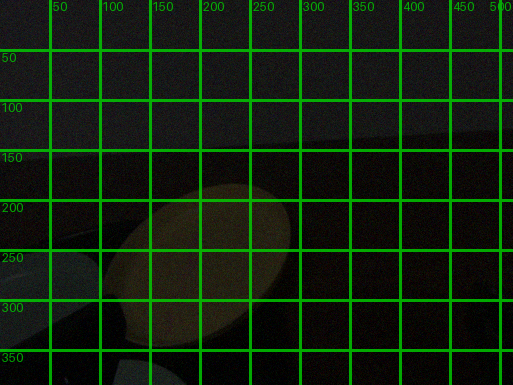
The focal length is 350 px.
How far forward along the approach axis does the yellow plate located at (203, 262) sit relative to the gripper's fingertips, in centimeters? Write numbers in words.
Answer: twenty-one centimetres
